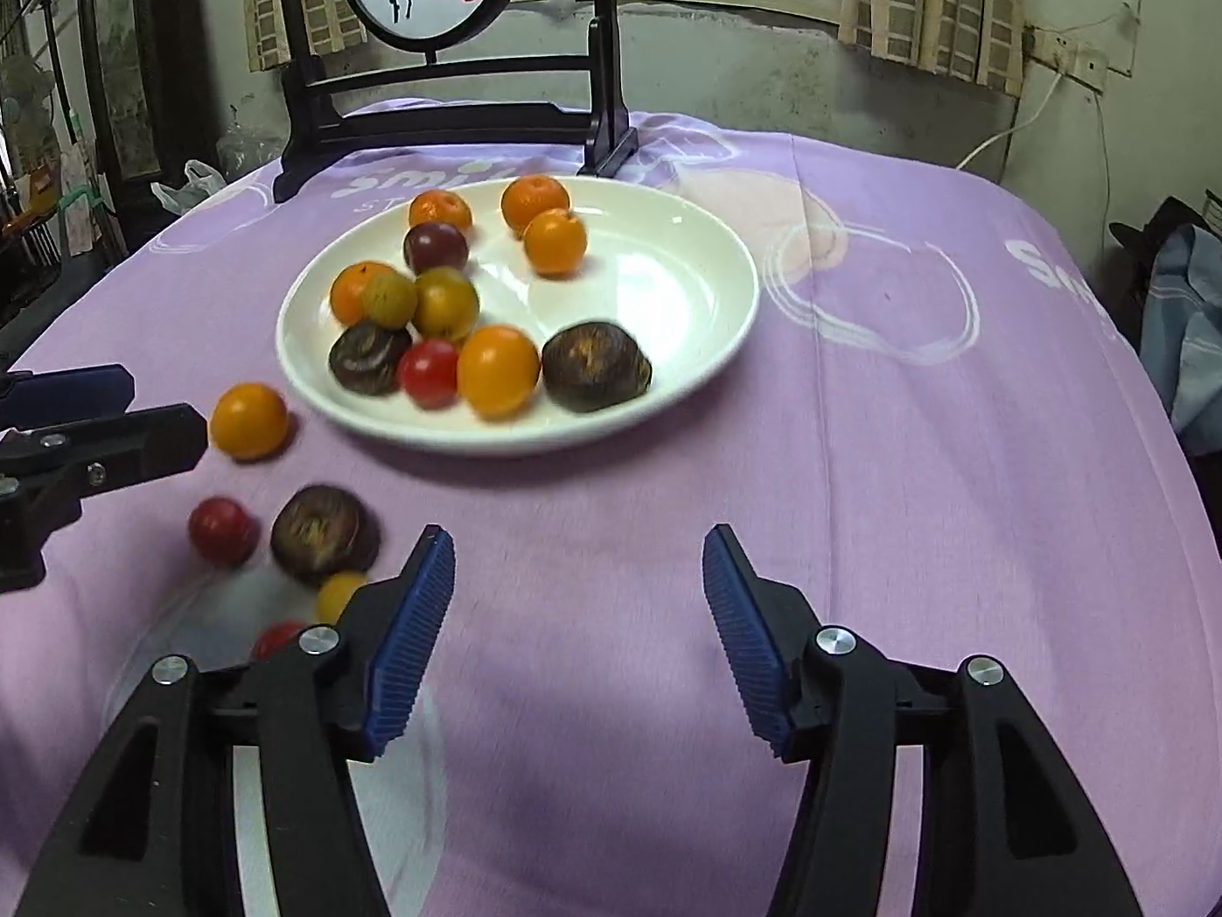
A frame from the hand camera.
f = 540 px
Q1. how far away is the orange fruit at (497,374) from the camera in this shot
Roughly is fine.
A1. 21 centimetres

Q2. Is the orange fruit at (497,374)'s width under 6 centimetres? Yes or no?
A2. yes

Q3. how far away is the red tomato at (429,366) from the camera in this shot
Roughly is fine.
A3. 23 centimetres

